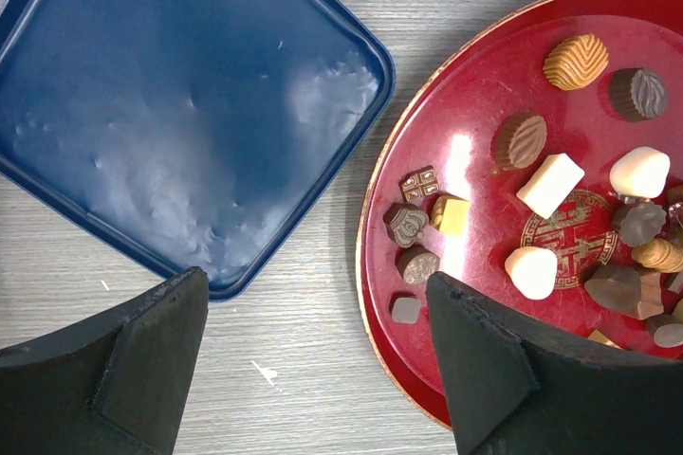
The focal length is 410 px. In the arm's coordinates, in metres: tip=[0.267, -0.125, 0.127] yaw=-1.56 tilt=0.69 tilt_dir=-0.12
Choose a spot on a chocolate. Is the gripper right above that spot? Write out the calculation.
Chocolate: pixel (522, 133)
Going straight down, the gripper lands at: (298, 226)
Gap right in the image ≈ 0.132 m
Gap up in the image ≈ 0.057 m
Image right, in the arm's axes = (cos(yaw), sin(yaw)) = (cos(-1.56), sin(-1.56)) = (0.011, -1.000)
Image up, in the arm's axes = (-sin(yaw), cos(yaw)) = (1.000, 0.011)
Move = gap right · image right + gap up · image up = 0.132 · (0.011, -1.000) + 0.057 · (1.000, 0.011) = (0.058, -0.131) m
New position = tip + move = (0.267, -0.125) + (0.058, -0.131) = (0.325, -0.256) m
Length of the move = √(0.058² + (-0.131)²) = 0.143 m
Lined up (within 0.02 m)? 0.143 ≥ 0.02, so no
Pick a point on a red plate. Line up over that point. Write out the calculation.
Red plate: pixel (661, 35)
Going straight down, the gripper lands at: (298, 226)
Gap right in the image ≈ 0.223 m
Gap up in the image ≈ 0.117 m
Image right, in the arm's axes = (cos(yaw), sin(yaw)) = (cos(-1.56), sin(-1.56)) = (0.011, -1.000)
Image up, in the arm's axes = (-sin(yaw), cos(yaw)) = (1.000, 0.011)
Move = gap right · image right + gap up · image up = 0.223 · (0.011, -1.000) + 0.117 · (1.000, 0.011) = (0.119, -0.222) m
New position = tip + move = (0.267, -0.125) + (0.119, -0.222) = (0.386, -0.347) m
Length of the move = √(0.119² + (-0.222)²) = 0.252 m
Lined up before the move (within 0.02 m)? 0.252 ≥ 0.02, so no
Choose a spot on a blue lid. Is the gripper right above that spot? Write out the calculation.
Blue lid: pixel (175, 114)
Going straight down, the gripper lands at: (298, 226)
Gap right in the image ≈ -0.070 m
Gap up in the image ≈ 0.066 m
Image right, in the arm's axes = (cos(yaw), sin(yaw)) = (cos(-1.56), sin(-1.56)) = (0.011, -1.000)
Image up, in the arm's axes = (-sin(yaw), cos(yaw)) = (1.000, 0.011)
Move = gap right · image right + gap up · image up = -0.070 · (0.011, -1.000) + 0.066 · (1.000, 0.011) = (0.065, 0.071) m
New position = tip + move = (0.267, -0.125) + (0.065, 0.071) = (0.332, -0.054) m
Length of the move = √(0.065² + 0.071²) = 0.096 m
Lined up (within 0.02 m)? 0.096 ≥ 0.02, so no
